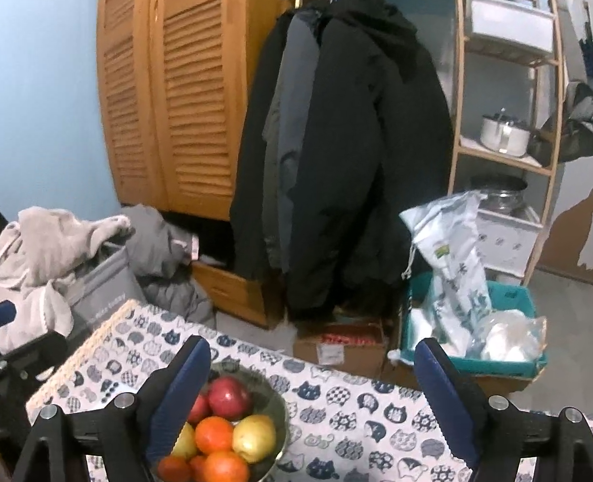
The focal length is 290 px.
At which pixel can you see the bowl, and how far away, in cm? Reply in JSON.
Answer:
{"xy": [278, 408], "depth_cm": 39.7}

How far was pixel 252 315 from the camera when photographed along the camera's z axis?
3.385 feet

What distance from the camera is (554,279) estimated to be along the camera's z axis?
1202 millimetres

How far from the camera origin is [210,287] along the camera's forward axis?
1.073 m

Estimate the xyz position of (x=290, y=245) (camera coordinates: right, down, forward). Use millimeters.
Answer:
(-13, 10, 667)

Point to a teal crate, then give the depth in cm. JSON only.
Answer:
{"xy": [511, 298], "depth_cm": 63.9}

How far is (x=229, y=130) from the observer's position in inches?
28.82

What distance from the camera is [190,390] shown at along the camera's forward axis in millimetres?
89

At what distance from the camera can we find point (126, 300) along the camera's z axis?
645mm

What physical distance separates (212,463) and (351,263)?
0.560m

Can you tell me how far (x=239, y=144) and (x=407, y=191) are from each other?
17.23 inches

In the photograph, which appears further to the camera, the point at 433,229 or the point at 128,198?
the point at 128,198

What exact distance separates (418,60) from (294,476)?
996 mm

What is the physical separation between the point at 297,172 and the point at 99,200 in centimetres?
97.9

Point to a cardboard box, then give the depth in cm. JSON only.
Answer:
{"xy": [339, 341], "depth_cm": 83.6}

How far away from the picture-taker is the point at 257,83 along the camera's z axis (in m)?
0.636

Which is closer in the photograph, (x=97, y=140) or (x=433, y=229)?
(x=433, y=229)

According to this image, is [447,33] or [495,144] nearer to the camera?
[495,144]

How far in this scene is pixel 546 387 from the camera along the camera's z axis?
2.246 ft

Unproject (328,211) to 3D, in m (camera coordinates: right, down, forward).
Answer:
(0.063, -0.059, 0.585)
